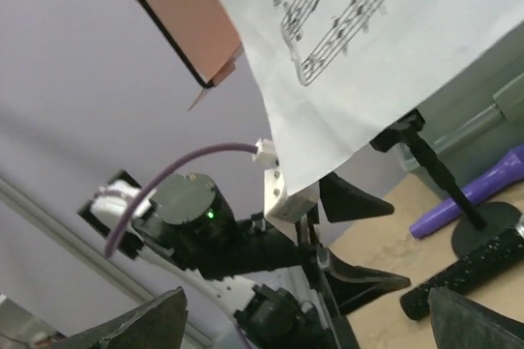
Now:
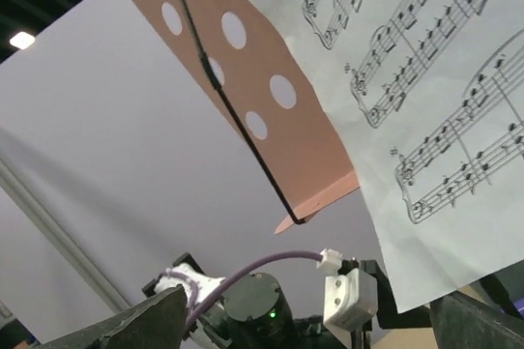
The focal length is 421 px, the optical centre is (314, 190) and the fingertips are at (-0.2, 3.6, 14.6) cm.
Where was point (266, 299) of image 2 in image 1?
[202, 199]
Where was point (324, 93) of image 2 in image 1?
out of view
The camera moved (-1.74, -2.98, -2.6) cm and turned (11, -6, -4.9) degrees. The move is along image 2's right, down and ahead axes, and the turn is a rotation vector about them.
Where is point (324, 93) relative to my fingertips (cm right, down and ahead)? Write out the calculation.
Match in image 1: out of view, so can't triangulate
Depth by eye ≈ 17.9 cm
Right of the camera = (x - centre x) × depth / focal length = (324 - 314) × 17.9 / 421 = 0.4 cm
Down from the camera = (y - centre y) × depth / focal length = (93 - 190) × 17.9 / 421 = -4.1 cm
Offset = (right, down, depth) - fingertips = (0.4, -4.1, 17.9) - (-0.2, 3.6, 14.6) = (0.6, -7.7, 3.3) cm
If I closed now, would that point be between the fingertips? no
